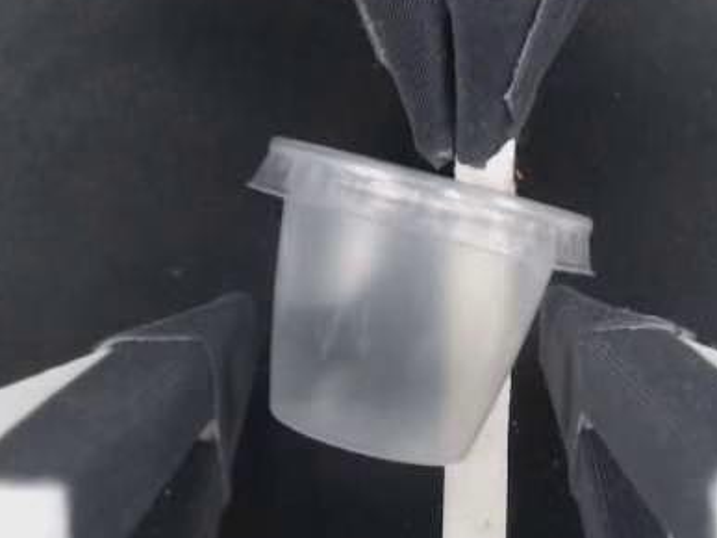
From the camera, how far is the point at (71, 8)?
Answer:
approximately 18.6cm
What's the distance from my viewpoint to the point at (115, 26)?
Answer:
approximately 18.5cm
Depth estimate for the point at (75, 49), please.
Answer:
approximately 18.4cm
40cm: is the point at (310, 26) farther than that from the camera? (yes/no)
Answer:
no
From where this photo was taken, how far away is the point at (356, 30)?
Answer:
approximately 18.4cm
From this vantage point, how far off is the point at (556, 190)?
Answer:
approximately 17.7cm
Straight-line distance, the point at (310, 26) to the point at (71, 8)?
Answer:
approximately 3.7cm
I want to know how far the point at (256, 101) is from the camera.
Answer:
approximately 18.1cm
